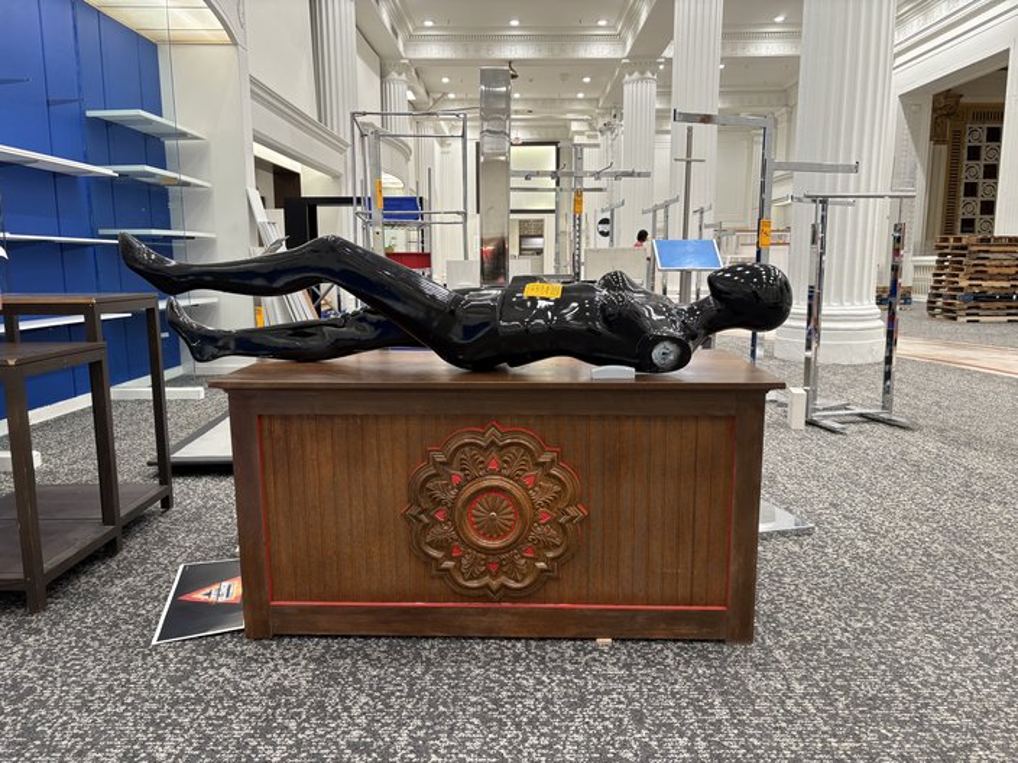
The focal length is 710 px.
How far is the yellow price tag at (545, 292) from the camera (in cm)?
181.3
